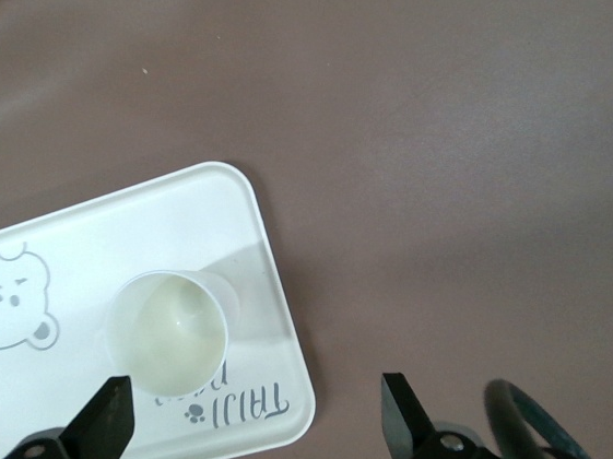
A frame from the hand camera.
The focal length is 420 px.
Give me the side offset to the cup, measured from the fingertips. Measure in m. Left 0.076 metres
Estimate how much forward motion is left before the fingertips draw level with the tray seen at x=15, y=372. Measure in m. Around 0.182 metres
What's the along-axis gap between the gripper tips and the cup? Measure in m. Around 0.157 metres
